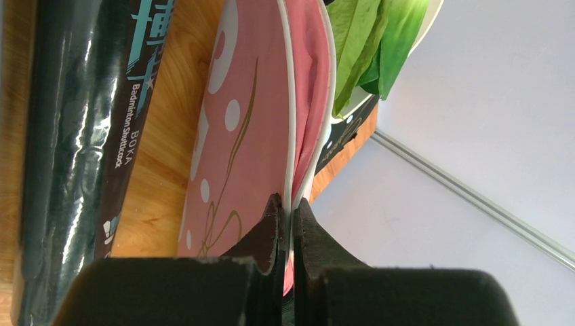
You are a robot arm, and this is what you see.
**Question:** At what distance from the camera does the spot at pixel x=79, y=187 appear?
**Answer:** 19.7 centimeters

**Question:** what is distance of the spot at pixel x=355, y=38 to the camera
**Answer:** 33.3 centimeters

**Question:** Determine whether the spot at pixel x=64, y=211 is positioned at a distance of less than 10 centimeters from the camera. Return a boolean.
**Answer:** false

**Question:** is the spot at pixel x=110, y=174 further away than 10 centimeters from cam
Return a boolean.
**Answer:** true

**Question:** If you measured from the camera, would the spot at pixel x=469, y=132 or the spot at pixel x=102, y=45 be closer?
**Answer:** the spot at pixel x=102, y=45

**Question:** What distance is the spot at pixel x=285, y=198 from the camera at?
**Answer:** 12.6 centimeters

**Question:** Give an estimate of the distance between the spot at pixel x=469, y=132 and the spot at pixel x=110, y=174.
**Answer:** 69.6 centimeters

